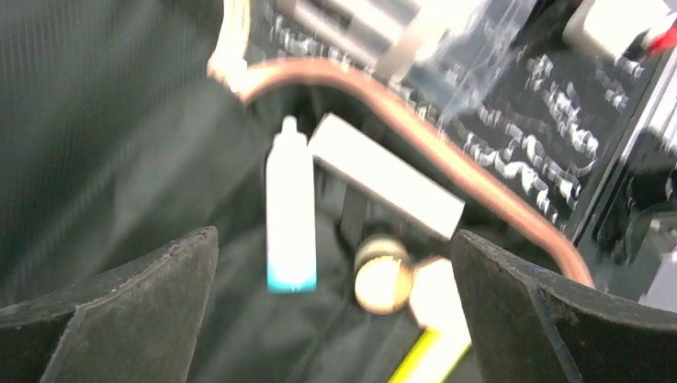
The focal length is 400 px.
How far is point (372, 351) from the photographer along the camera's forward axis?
409mm

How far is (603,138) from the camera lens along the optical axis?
0.548m

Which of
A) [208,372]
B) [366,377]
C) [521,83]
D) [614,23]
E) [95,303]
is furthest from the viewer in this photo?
[521,83]

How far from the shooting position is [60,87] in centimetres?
23.9

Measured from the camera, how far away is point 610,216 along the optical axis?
1.747ft

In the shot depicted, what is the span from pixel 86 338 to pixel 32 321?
0.012 m

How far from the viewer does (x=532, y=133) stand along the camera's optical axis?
51.5cm

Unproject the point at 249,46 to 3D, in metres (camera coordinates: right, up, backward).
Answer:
(-0.069, 0.112, -0.305)

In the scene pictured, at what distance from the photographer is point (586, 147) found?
1.766ft

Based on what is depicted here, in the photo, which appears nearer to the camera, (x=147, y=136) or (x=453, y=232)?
(x=147, y=136)

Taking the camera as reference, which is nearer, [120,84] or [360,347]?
[120,84]

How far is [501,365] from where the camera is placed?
4.14 inches

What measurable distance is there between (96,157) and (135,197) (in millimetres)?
36

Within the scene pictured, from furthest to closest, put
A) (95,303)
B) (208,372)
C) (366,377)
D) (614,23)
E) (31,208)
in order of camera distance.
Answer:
(366,377)
(208,372)
(614,23)
(31,208)
(95,303)

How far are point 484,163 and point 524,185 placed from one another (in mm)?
64

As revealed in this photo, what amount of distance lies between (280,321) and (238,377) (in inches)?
2.46

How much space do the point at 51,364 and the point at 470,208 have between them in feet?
1.226

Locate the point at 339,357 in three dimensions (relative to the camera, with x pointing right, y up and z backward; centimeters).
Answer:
(0.1, -16.8, -40.1)

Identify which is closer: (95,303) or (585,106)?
(95,303)

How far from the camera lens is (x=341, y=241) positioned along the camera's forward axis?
1.341ft

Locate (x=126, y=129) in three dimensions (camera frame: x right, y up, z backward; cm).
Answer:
(-14.8, 4.3, -27.5)

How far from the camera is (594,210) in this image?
529mm

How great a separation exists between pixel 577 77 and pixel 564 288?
22.44 inches
